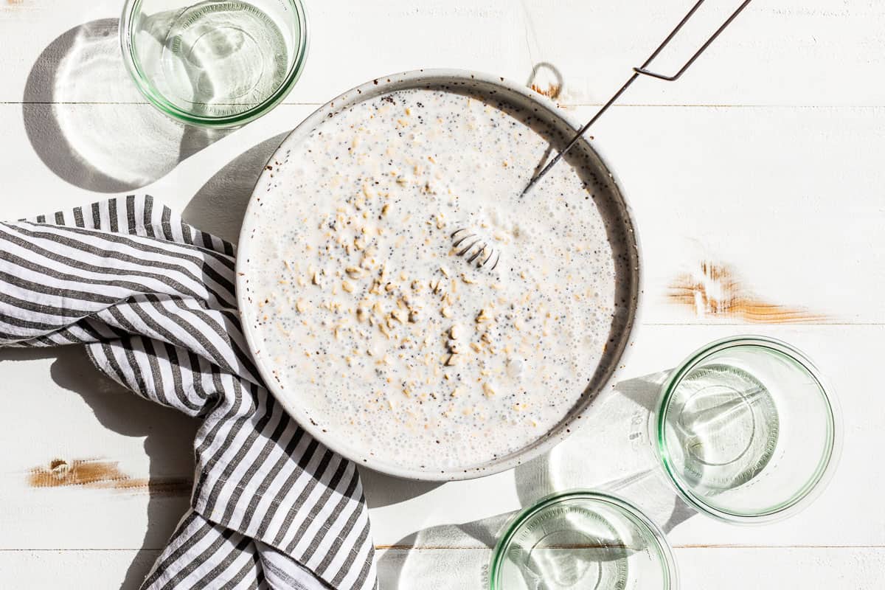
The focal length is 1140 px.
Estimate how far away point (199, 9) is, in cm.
65.9
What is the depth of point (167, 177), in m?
0.658
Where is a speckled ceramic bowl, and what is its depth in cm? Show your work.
Location: (605, 200)
Opposite edges: (417, 477), (505, 80)
Size in pixels = sqrt((505 - 417)**2 + (477 - 80)**2) = 407 px
True size ~ 21.2 cm
Distance = focal length * true size / size in pixels = 1140 * 21.2 / 407 = 59.4 cm
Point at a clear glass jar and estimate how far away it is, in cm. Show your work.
Location: (748, 430)
Opposite edges: (678, 366), (817, 493)
Size in pixels = sqrt((817 - 678)**2 + (493 - 366)**2) = 188 px
True size ~ 11.1 cm
Distance = focal length * true size / size in pixels = 1140 * 11.1 / 188 = 67.3 cm
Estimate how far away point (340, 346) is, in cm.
59.9
